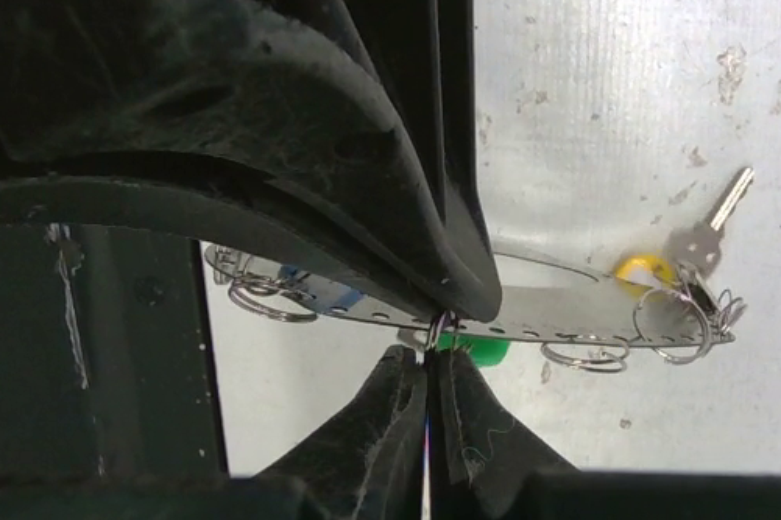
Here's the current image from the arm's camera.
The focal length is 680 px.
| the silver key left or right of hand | right |
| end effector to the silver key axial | 11.2 centimeters |
